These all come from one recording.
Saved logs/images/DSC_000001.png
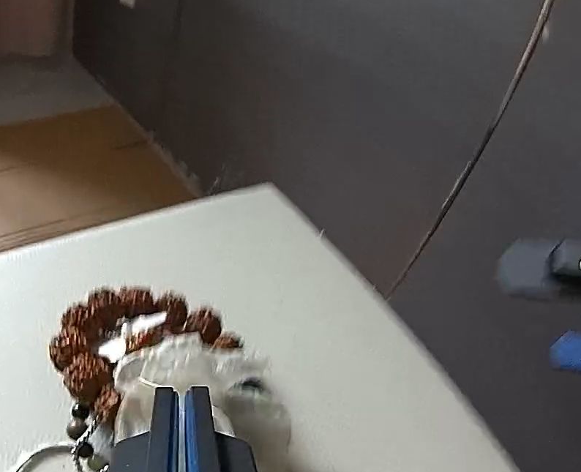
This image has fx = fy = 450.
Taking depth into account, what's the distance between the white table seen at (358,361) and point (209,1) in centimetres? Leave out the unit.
85.2
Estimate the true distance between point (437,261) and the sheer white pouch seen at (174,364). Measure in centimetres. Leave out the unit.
55.7
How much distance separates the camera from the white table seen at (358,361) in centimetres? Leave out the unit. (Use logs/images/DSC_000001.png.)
25.0
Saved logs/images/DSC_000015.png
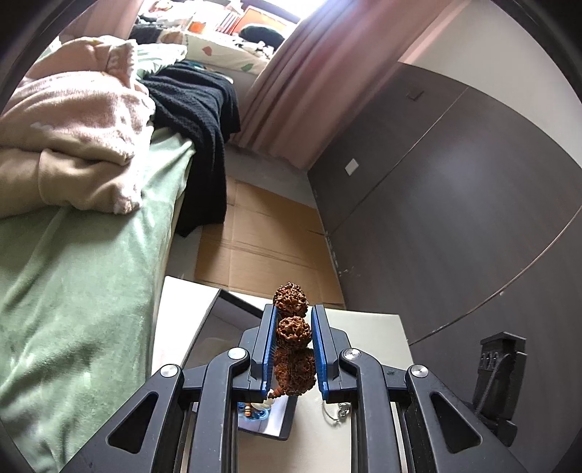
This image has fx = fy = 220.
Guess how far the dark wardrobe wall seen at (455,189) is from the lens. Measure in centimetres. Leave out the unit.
66.1
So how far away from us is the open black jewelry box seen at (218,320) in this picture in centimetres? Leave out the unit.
23.0
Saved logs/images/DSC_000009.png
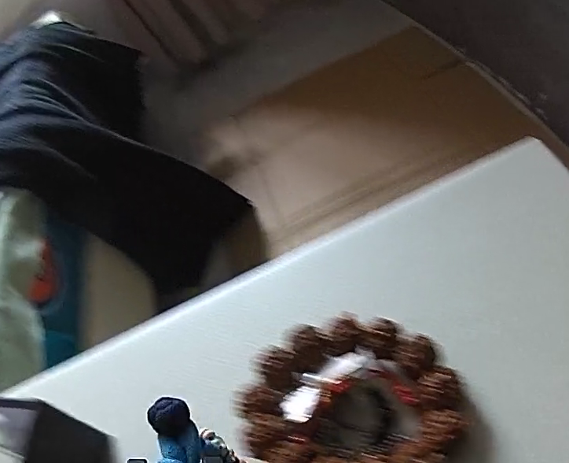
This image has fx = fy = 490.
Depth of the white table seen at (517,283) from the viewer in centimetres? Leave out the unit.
20.7
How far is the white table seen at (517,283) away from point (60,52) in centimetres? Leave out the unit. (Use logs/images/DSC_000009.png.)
102.5
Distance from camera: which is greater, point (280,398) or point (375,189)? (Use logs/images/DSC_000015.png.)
point (375,189)
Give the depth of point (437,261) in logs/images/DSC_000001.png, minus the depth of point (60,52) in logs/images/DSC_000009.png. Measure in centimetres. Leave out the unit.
-30.1
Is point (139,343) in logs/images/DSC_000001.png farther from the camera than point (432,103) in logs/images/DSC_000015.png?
No.
